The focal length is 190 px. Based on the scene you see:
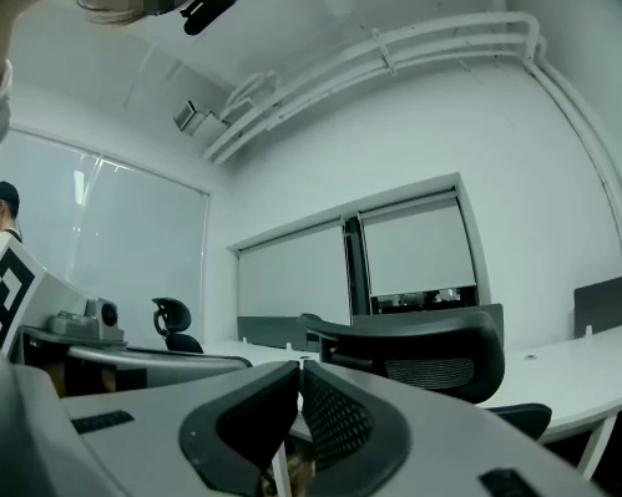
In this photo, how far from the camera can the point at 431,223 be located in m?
1.119

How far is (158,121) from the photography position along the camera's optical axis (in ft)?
4.933

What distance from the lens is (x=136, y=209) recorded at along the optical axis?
1.274m

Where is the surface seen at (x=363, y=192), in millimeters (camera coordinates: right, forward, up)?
(348, 1231, 377)

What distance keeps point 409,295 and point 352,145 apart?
3.804ft

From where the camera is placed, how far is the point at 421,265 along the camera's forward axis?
1102mm

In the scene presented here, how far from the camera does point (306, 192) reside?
1509 mm

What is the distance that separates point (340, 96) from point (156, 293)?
2.401 metres

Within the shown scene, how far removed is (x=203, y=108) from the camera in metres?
1.658

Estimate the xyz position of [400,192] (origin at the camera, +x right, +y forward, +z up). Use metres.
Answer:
(0.577, 1.154, 0.370)

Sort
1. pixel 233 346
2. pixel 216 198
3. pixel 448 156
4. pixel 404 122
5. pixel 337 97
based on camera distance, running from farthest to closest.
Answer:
pixel 216 198
pixel 337 97
pixel 233 346
pixel 404 122
pixel 448 156

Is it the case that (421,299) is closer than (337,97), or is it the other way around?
(421,299)

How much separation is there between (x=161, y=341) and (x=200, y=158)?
192.5 centimetres

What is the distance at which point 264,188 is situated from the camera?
1817 millimetres

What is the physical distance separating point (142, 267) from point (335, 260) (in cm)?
157.5

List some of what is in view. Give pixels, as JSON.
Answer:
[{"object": "chair", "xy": [418, 346]}, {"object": "table", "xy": [617, 371]}]

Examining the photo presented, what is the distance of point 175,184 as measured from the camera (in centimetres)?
162.2

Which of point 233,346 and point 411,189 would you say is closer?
point 411,189
